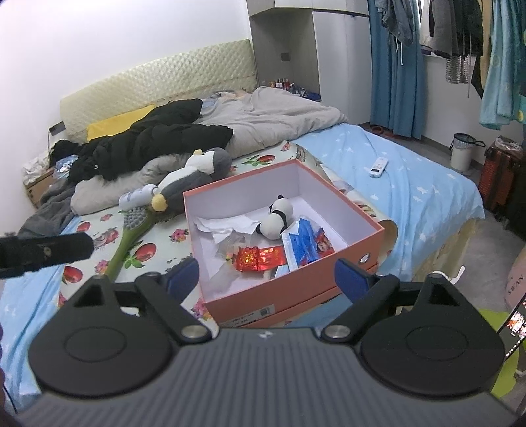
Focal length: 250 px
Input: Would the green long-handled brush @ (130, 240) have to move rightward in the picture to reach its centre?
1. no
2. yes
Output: 2
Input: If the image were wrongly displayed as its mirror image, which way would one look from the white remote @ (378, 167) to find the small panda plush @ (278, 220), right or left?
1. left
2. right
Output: 2
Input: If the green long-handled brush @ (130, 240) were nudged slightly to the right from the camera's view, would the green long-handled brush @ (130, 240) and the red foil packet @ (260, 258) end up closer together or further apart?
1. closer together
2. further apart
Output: 1
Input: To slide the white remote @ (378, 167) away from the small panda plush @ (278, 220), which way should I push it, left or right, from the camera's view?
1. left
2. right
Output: 2
